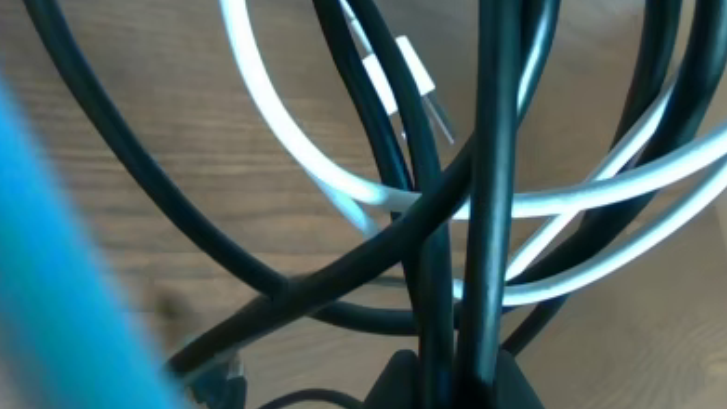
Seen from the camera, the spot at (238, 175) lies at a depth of 14 inches.
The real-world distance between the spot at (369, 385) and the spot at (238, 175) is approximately 6 inches.
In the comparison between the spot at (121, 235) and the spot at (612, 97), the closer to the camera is the spot at (121, 235).
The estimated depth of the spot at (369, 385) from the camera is 15 inches.
